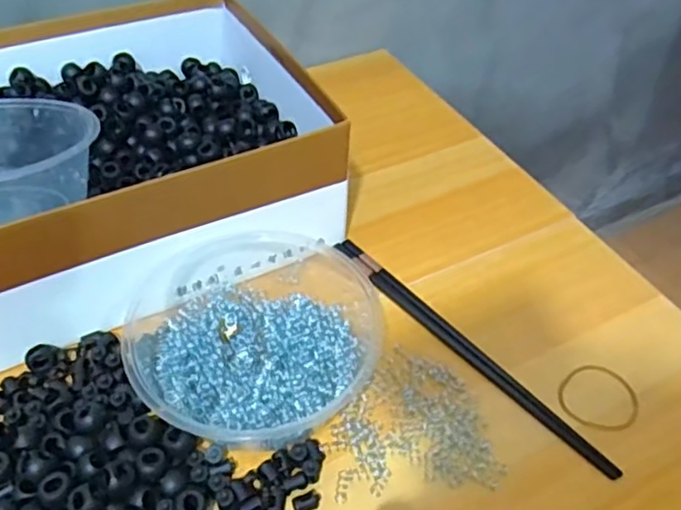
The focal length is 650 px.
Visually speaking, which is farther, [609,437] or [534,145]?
[534,145]

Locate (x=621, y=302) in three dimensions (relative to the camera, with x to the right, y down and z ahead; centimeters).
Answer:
(20.1, 3.4, 46.8)

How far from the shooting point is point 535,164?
991mm

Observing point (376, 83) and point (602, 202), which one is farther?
point (602, 202)

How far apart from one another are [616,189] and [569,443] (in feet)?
3.016

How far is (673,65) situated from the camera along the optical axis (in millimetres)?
1026

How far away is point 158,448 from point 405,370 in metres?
0.156

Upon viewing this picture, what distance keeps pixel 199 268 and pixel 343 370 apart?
130 millimetres

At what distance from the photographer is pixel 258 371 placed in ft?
1.256

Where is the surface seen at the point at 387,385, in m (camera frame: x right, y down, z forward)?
(0.030, 0.082, 0.409)

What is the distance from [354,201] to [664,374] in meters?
0.260

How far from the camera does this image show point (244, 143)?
51.1 centimetres

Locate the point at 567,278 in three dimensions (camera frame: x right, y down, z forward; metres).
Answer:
(0.168, 0.017, 0.483)

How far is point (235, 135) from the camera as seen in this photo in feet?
1.685

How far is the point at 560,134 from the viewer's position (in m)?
0.976

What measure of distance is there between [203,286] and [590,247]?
295 mm

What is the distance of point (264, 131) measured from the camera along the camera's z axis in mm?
514

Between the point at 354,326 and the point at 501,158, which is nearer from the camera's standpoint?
the point at 354,326

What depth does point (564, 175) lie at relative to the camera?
1078 millimetres

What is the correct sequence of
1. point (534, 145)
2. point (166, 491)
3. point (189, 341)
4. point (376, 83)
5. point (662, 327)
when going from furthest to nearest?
point (534, 145) > point (376, 83) > point (662, 327) > point (189, 341) > point (166, 491)

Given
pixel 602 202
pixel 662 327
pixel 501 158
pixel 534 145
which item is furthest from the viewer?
pixel 602 202

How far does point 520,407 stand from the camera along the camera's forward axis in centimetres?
40.1

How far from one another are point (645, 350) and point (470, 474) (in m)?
0.157
